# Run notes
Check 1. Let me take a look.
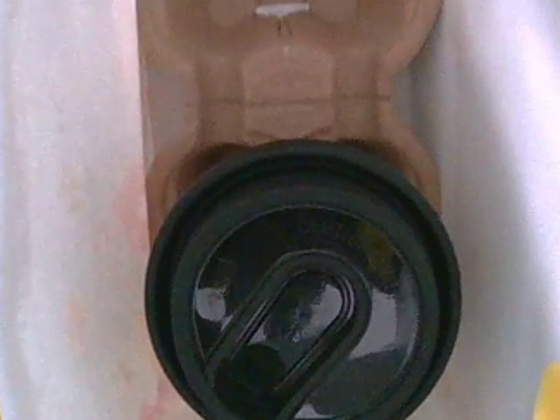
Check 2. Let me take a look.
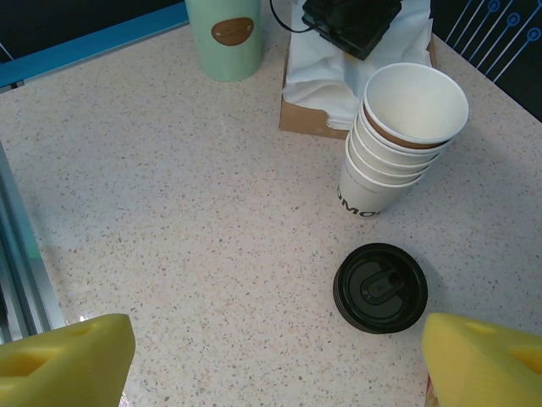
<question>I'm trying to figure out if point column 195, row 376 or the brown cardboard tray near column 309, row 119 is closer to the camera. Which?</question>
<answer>Point column 195, row 376 is in front.</answer>
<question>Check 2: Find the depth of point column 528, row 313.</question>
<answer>Roughly 0.380 m from the viewpoint.</answer>
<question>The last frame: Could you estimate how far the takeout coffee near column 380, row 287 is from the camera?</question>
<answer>0.348 m.</answer>
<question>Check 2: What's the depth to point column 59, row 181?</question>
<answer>Somewhere near 0.433 m.</answer>
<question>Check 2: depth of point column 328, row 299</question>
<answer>0.380 m, roughly.</answer>
